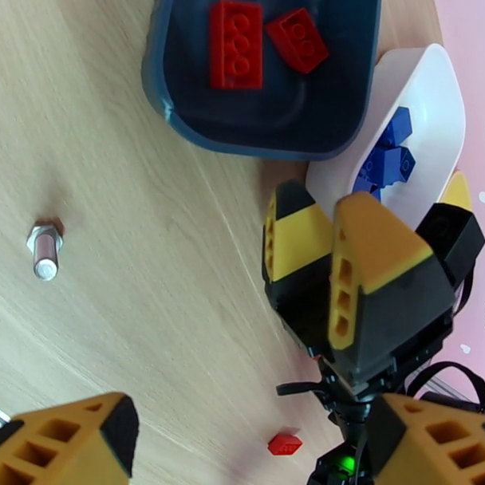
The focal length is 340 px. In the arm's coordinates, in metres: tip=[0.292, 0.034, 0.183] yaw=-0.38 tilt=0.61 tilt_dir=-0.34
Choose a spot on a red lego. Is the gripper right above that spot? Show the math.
Red lego: pixel (234, 21)
Where the gripper would land: (107, 227)
Offset right in the image ~ 0.091 m
Offset up in the image ~ 0.141 m
Image right, in the arm's axes = (cos(yaw), sin(yaw)) = (cos(-0.38), sin(-0.38)) = (0.929, -0.371)
Image up, in the arm's axes = (-sin(yaw), cos(yaw)) = (0.371, 0.929)
Move = offset right * image right + offset up * image up = 0.091 * (0.929, -0.371) + 0.141 * (0.371, 0.929) = (0.137, 0.097) m
Goal = tip + move = (0.292, 0.034) + (0.137, 0.097) = (0.429, 0.131) m
Distance to move = sqrt(0.137**2 + 0.097**2) = 0.168 m
Lined up (within 0.02 m)? 0.168 >= 0.02, so no
